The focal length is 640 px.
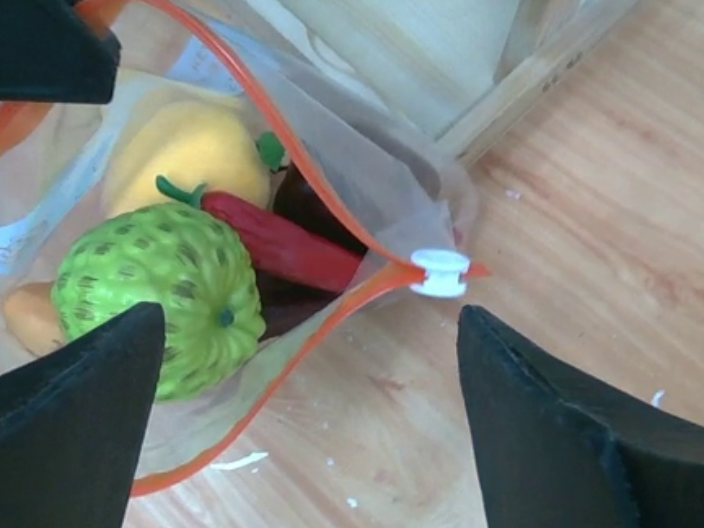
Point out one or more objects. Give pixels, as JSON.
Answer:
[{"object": "round yellow fruit", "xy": [186, 154]}, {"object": "green bumpy ball", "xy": [160, 295]}, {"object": "red elongated pepper", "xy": [284, 240]}]

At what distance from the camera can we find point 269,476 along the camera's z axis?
1.265 ft

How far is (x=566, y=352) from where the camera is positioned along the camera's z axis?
15.58 inches

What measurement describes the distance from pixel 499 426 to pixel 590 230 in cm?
32.7

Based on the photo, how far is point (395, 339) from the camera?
40.1 centimetres

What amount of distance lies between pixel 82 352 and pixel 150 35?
0.41 metres

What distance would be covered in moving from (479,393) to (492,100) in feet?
0.93

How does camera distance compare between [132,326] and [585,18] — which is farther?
[585,18]

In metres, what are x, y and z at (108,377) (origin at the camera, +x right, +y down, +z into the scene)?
(-0.044, 0.020, 0.114)

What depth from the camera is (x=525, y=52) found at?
38.1cm

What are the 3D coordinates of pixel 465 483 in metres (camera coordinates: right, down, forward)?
(0.067, 0.129, 0.381)

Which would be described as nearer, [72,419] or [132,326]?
[72,419]

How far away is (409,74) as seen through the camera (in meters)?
0.44

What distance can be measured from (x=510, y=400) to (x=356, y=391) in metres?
0.29

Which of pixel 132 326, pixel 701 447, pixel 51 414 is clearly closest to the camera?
pixel 701 447

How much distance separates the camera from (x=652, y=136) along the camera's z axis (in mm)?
426

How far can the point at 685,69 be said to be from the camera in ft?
1.43

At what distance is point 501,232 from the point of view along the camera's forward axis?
41.5cm
